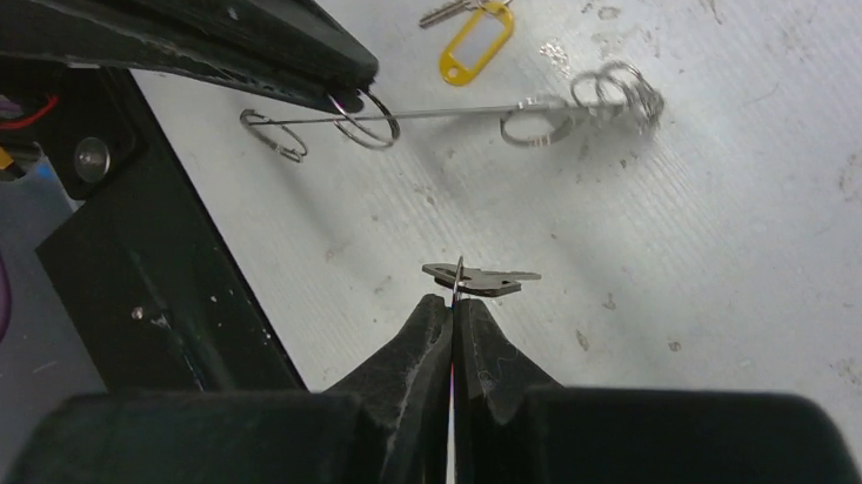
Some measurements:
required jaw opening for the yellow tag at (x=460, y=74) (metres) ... 0.02
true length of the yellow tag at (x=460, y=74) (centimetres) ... 5
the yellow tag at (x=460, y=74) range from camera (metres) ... 0.28
